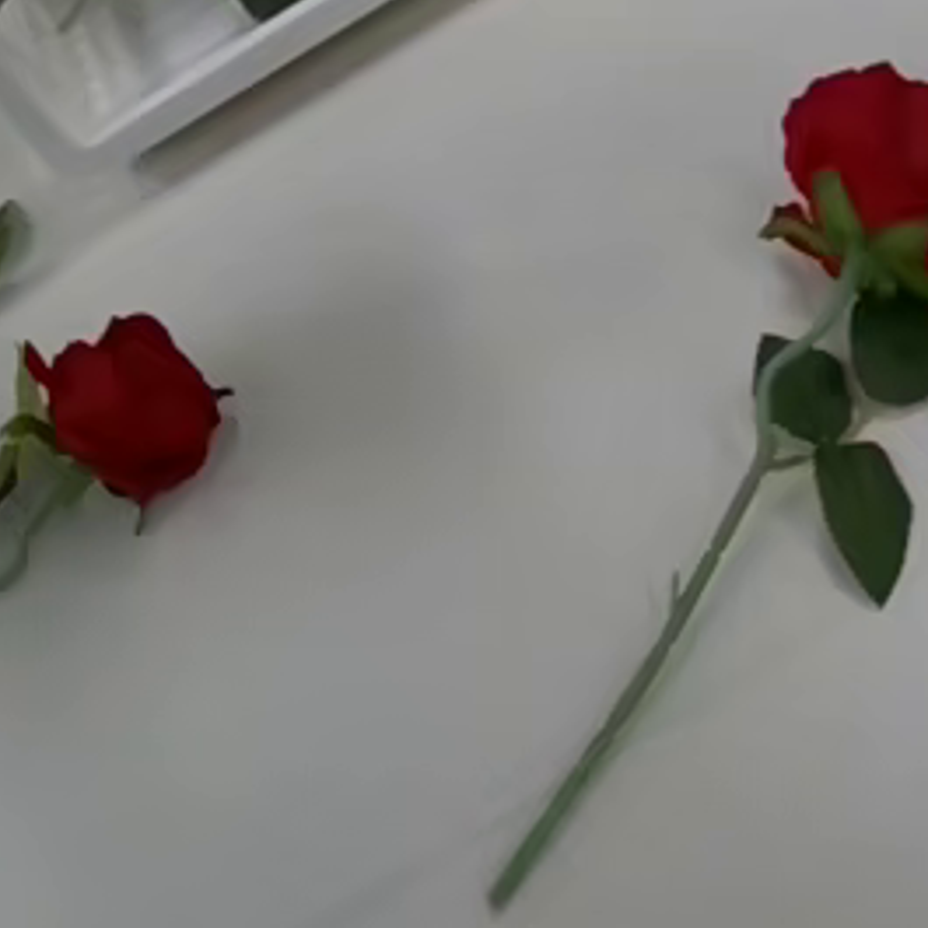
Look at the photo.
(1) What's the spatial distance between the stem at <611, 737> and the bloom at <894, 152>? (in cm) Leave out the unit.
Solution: 21.3
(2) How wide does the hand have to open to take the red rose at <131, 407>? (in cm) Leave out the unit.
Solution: 7.4
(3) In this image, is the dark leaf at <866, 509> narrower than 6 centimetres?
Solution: Yep
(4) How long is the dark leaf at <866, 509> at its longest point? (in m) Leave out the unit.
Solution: 0.046
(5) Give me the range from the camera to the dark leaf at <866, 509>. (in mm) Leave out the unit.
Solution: 439
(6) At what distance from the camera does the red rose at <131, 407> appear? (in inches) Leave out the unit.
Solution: 22.0
